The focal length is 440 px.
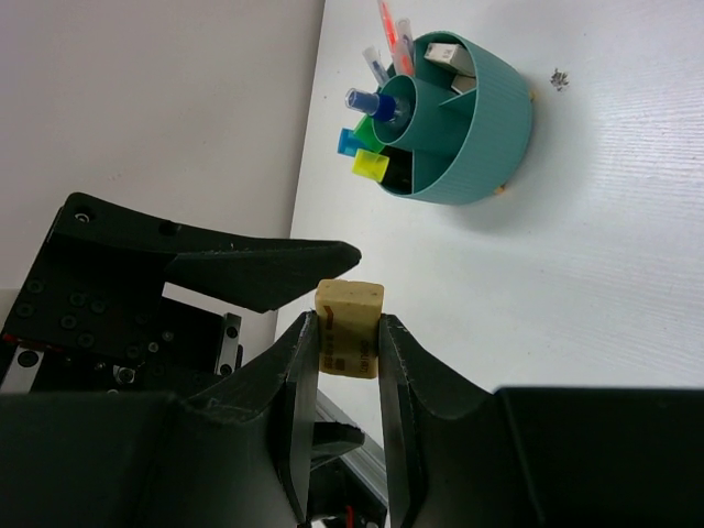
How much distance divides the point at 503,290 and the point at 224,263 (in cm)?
31.0

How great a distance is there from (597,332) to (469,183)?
0.160m

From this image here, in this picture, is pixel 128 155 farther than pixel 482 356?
Yes

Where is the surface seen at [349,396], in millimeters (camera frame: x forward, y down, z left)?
(619, 192, -2)

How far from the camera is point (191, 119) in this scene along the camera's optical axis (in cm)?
69.5

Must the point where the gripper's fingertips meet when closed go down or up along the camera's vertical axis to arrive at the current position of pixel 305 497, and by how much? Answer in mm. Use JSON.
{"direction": "down", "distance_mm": 37}

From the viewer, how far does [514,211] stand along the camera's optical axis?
411 millimetres

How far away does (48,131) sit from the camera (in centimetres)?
59.5

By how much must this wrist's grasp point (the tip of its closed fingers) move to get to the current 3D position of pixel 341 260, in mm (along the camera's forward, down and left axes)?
(30, -22, 3)

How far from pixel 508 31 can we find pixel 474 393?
0.453m

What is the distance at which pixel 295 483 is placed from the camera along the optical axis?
87mm

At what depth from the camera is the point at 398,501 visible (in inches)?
3.44

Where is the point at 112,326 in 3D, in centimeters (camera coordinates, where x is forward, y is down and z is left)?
(17.5, 2.6, 9.6)

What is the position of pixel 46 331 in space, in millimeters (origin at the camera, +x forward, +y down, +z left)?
(159, 26, 112)

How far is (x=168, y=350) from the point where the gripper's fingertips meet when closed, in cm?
10.1

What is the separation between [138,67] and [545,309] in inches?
25.34

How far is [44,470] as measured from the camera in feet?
0.100

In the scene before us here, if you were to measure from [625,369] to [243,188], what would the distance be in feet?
2.058

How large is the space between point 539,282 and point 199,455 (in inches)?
15.26

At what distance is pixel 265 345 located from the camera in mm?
841

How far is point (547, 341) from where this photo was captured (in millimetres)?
375

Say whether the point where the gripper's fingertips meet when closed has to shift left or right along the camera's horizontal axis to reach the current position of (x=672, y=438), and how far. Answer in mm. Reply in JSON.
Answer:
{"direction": "right", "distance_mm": 24}

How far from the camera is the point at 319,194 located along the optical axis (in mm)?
727

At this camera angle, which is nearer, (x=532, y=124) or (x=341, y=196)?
(x=532, y=124)

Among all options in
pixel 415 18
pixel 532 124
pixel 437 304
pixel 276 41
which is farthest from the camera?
pixel 276 41

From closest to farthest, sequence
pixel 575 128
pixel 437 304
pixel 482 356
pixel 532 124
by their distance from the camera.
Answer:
pixel 575 128 → pixel 532 124 → pixel 482 356 → pixel 437 304

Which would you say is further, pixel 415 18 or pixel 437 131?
pixel 415 18
